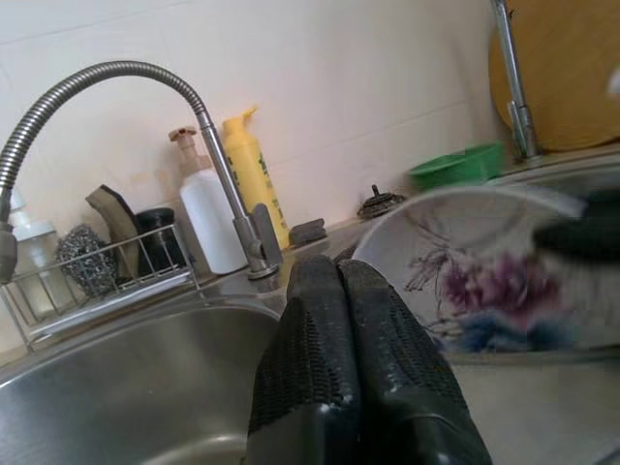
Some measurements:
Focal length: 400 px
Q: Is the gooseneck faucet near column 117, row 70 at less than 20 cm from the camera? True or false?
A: false
